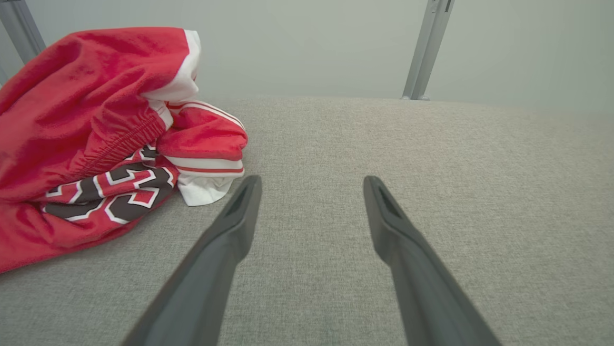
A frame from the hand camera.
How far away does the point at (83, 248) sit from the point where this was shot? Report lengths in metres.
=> About 0.173 m
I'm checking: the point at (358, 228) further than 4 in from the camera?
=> Yes
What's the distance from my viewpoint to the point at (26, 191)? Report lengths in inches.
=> About 6.3 in
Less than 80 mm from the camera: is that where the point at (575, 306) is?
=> No
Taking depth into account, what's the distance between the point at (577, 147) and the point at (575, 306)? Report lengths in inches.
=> About 9.7 in
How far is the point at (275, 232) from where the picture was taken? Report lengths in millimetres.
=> About 192 mm
